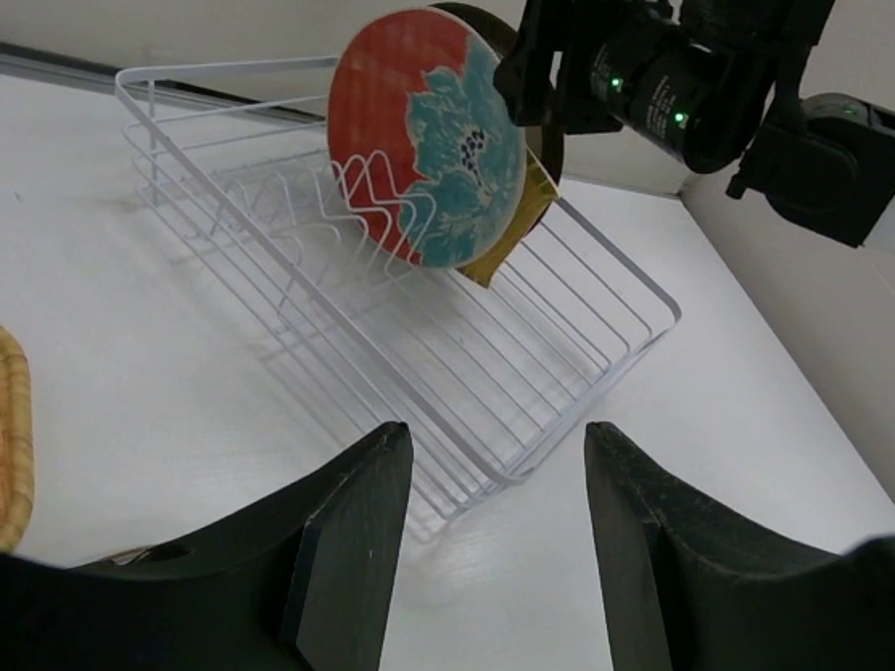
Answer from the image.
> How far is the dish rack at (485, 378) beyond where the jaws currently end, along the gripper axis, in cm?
Approximately 26.8 cm
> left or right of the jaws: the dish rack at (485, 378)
Left
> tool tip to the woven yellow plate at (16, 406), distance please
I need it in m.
Approximately 0.346 m
